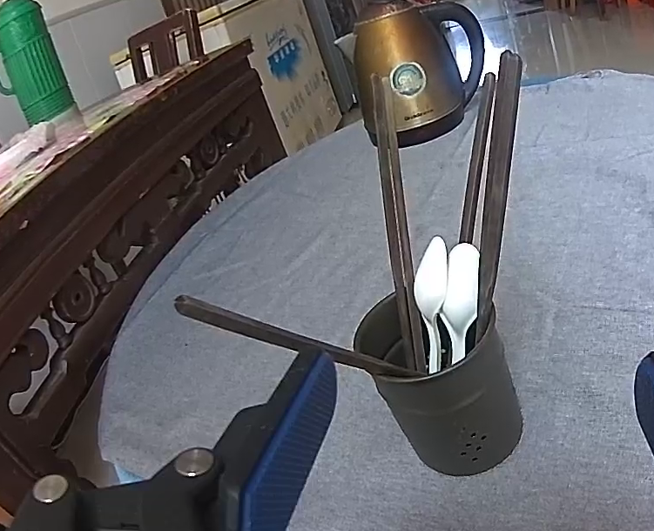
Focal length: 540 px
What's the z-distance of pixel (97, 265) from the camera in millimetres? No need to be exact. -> 714 millimeters
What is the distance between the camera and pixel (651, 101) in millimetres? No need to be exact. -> 626 millimeters
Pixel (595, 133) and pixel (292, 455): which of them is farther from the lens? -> pixel (595, 133)
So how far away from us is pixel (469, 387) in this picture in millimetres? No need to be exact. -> 271 millimeters
